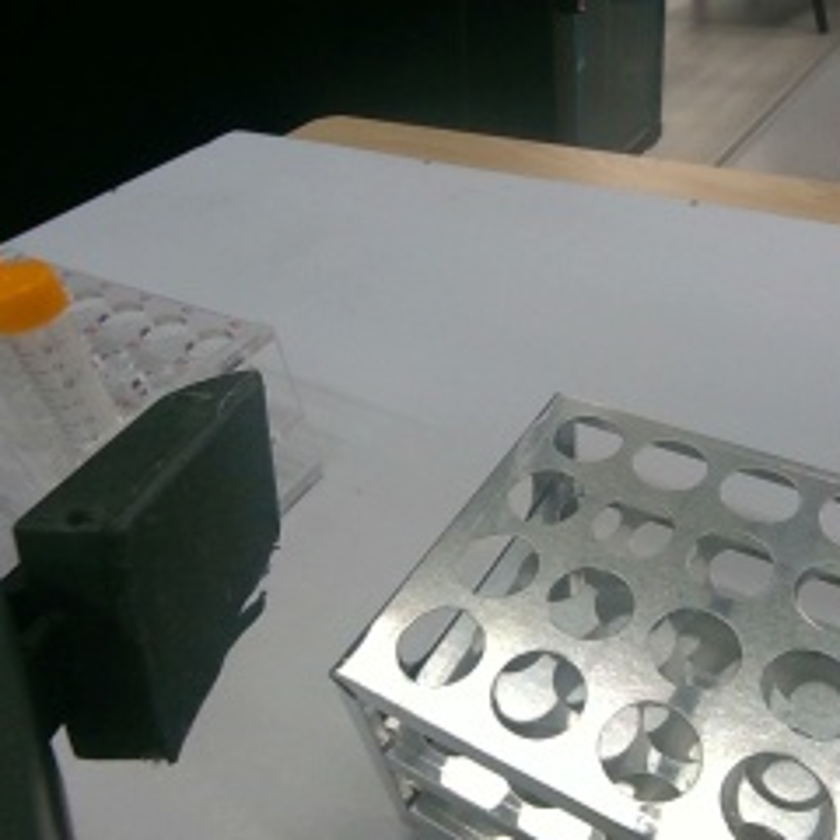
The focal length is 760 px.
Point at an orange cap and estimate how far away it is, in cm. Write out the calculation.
Location: (19, 295)
Edge pixels: (2, 269), (36, 326)
Size in pixels = √((36 - 2)² + (326 - 269)²) = 66 px
Actual size ≈ 1.8 cm
Distance from the camera = focal length · actual size / size in pixels = 760 · 1.8 / 66 = 20.7 cm
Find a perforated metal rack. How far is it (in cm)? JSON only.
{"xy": [642, 666], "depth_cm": 15.0}
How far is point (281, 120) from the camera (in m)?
1.291
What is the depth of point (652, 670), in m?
0.149
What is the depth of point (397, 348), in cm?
37.2
